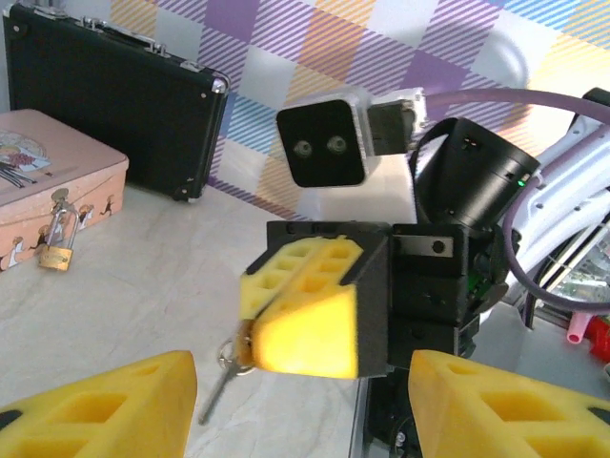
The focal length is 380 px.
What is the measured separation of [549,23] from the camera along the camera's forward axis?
53.3 cm

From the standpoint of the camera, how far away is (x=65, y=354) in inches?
14.05

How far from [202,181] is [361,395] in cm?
39.9

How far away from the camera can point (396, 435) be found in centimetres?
39.4

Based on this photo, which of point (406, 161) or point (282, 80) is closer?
point (406, 161)

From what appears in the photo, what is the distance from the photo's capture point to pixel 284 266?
0.16 meters

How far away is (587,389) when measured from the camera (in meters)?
0.58

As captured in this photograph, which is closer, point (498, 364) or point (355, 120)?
point (355, 120)

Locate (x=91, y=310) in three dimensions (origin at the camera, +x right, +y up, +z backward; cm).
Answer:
(-22.7, -8.8, -40.6)

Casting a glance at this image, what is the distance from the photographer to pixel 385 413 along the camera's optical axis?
41.2cm

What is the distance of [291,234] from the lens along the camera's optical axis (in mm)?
197

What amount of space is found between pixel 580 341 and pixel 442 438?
32.26 inches

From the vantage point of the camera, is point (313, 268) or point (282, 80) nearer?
point (313, 268)

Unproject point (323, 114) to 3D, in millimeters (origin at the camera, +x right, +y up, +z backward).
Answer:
(11, 52, -169)

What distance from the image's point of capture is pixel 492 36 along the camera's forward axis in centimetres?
55.6

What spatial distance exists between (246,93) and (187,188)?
0.697ft

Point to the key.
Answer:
(221, 380)

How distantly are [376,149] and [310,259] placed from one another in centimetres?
6.4
